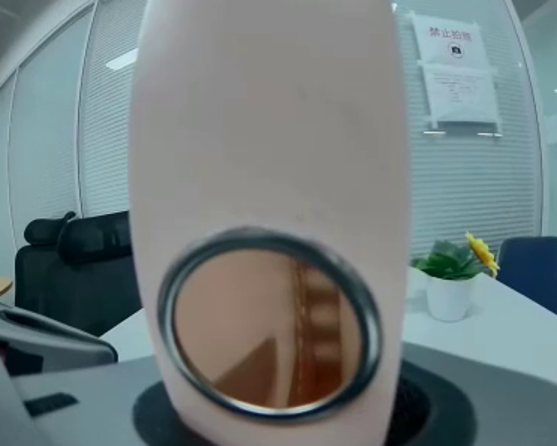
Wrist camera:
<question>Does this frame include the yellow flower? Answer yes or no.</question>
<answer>yes</answer>
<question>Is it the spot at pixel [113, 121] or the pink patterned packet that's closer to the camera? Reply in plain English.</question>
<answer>I'd need a view that shows the pink patterned packet, and this one doesn't.</answer>
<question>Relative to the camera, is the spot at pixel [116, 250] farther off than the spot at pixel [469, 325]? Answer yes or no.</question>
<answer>yes</answer>
